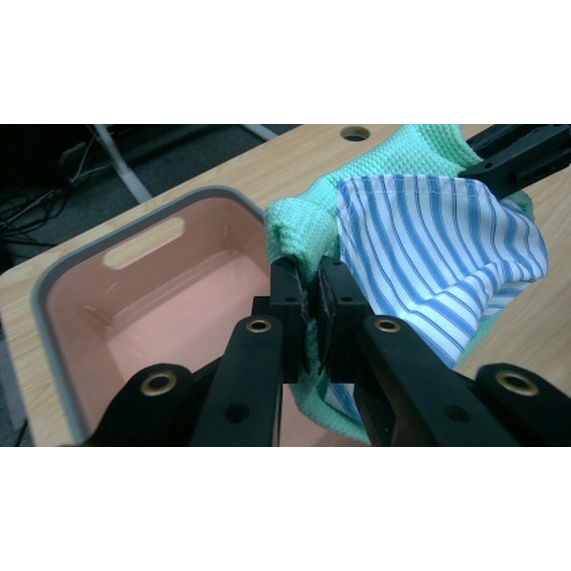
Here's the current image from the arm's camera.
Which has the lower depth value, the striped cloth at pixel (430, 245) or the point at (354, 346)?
That's the point at (354, 346).

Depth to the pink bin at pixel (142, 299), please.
31.9 cm, roughly.

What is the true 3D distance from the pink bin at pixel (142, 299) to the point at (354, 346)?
roughly 29.6 cm

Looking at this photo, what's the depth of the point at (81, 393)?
19.6 cm or so.

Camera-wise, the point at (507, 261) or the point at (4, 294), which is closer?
The nearer one is the point at (507, 261).

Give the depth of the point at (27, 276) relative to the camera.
I'd say 35.5 cm.

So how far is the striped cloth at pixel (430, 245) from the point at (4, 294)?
Approximately 45.0 cm.

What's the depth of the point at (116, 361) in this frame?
About 28.3 cm.

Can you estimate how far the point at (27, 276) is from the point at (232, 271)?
25.6 cm

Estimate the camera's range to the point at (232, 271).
It's roughly 33.7 cm from the lens.

